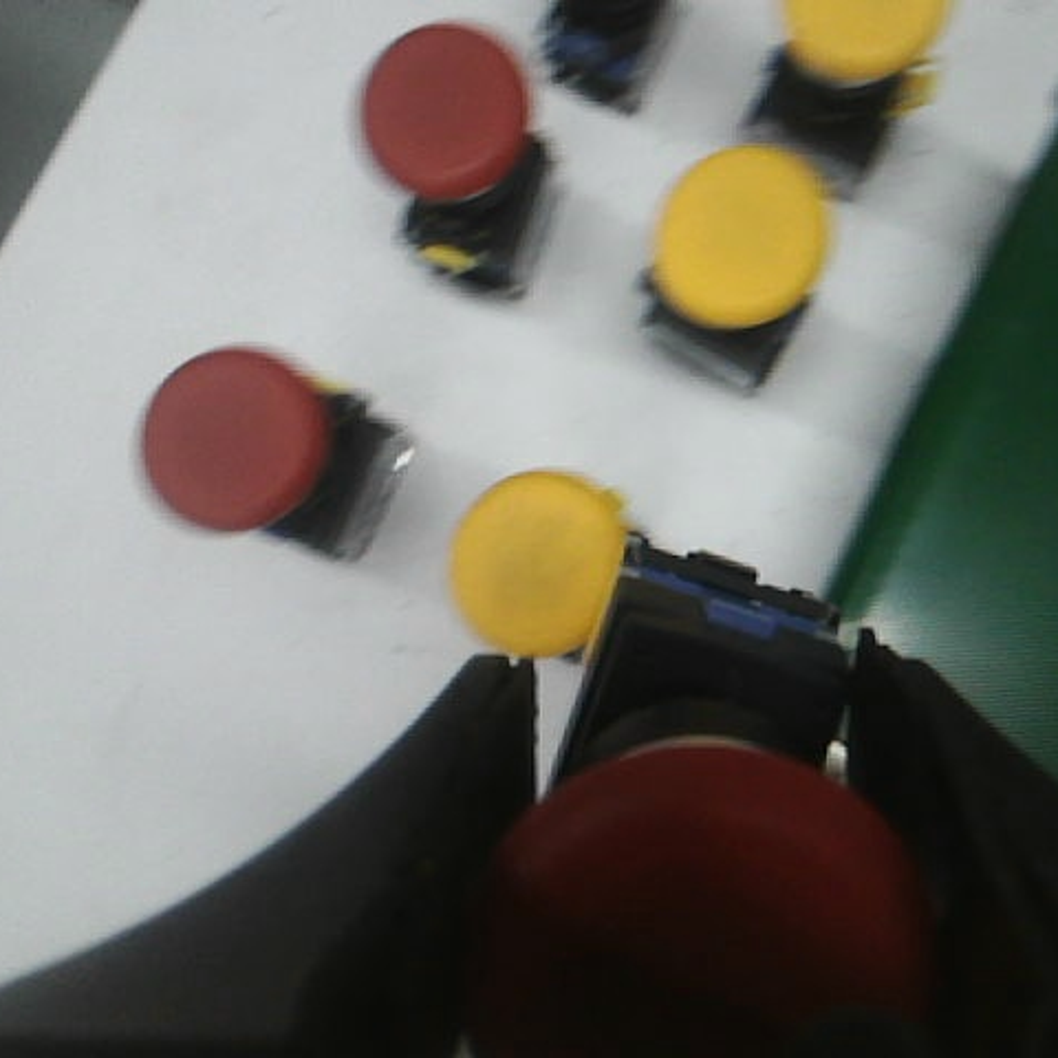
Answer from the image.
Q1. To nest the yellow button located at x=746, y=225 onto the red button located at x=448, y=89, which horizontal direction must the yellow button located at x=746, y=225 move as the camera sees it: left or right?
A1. Left.

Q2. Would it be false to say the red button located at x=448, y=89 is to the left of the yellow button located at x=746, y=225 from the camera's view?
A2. No.

